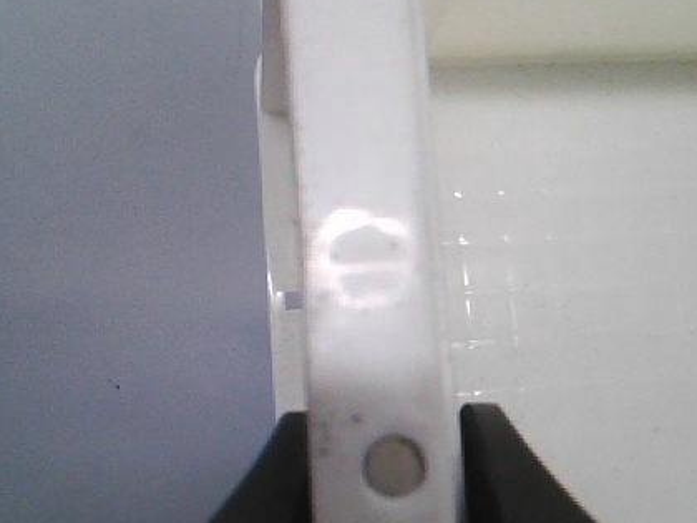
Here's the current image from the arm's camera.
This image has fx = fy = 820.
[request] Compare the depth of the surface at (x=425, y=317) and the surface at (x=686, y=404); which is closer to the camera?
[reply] surface at (x=425, y=317)
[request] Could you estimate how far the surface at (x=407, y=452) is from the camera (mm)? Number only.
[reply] 87
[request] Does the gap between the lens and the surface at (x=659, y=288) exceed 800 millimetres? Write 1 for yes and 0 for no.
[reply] 0
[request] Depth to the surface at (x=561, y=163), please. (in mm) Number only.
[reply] 318
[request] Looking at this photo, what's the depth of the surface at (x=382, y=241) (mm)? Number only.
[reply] 92
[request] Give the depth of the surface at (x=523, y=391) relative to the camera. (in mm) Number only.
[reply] 298
